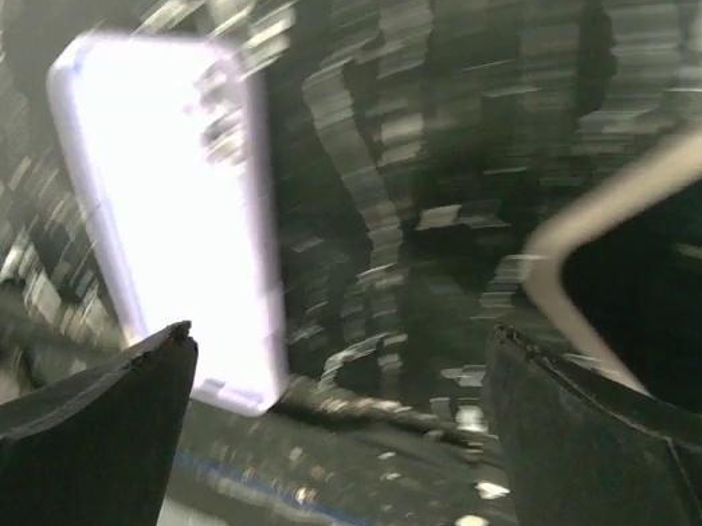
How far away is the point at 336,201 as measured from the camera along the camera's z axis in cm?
17.9

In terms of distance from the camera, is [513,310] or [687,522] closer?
[687,522]

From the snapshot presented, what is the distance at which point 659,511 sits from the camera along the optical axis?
2.65 inches

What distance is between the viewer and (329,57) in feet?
0.508

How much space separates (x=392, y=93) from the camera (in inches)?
6.02

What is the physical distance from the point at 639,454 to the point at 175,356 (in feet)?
0.340

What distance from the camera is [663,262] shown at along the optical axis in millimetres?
136

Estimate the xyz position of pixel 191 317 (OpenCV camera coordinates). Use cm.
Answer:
(-7.2, 2.5, 23.7)

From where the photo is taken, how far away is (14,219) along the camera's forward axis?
0.258 meters

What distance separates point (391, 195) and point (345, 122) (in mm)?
27

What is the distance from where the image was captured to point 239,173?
0.618 feet

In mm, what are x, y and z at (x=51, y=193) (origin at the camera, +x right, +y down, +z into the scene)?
(-136, -31, 236)

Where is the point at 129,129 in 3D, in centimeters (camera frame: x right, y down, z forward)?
(-8.4, -5.1, 19.8)

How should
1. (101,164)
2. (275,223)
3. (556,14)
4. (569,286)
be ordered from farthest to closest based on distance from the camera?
(101,164) > (275,223) > (569,286) > (556,14)

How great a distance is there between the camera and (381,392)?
21.5 centimetres

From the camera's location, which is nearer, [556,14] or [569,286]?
[556,14]

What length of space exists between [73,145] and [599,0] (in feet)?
0.645

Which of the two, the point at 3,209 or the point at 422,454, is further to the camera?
the point at 3,209

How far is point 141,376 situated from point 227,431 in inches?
7.31

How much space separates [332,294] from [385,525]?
0.461ft

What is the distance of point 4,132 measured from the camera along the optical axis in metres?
0.229

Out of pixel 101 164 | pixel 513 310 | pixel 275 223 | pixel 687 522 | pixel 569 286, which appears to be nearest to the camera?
pixel 687 522
